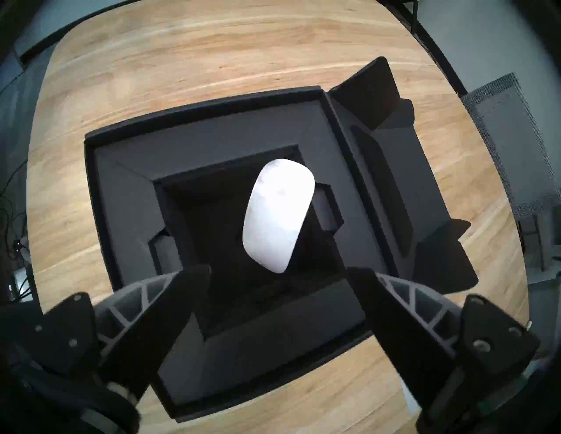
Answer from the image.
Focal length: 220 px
> In terms of distance from the camera, does the spot at pixel (383, 160) exceed the spot at pixel (226, 23)?
nope
> Distance of the spot at pixel (199, 22) from the lens? Use centimetres. A rough figure will do. Answer in a sentence.
The distance from the camera to the spot at pixel (199, 22) comes out to 36 cm.
> Do you think the spot at pixel (233, 167) or the spot at pixel (105, 83) is closer to the camera? Answer in a sentence.
For the spot at pixel (233, 167) versus the spot at pixel (105, 83), closer to the camera is the spot at pixel (233, 167).
